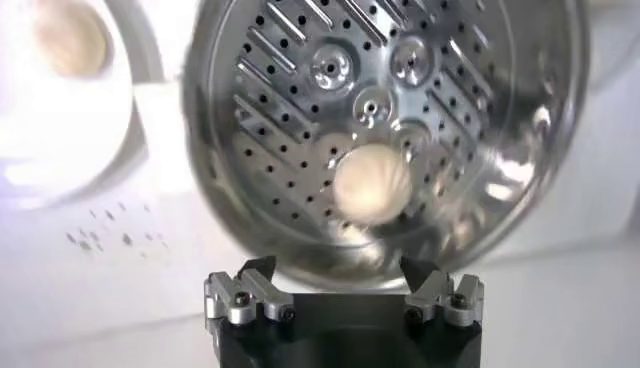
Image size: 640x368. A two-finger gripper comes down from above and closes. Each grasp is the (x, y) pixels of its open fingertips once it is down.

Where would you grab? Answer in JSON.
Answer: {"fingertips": [[332, 209], [407, 151]]}

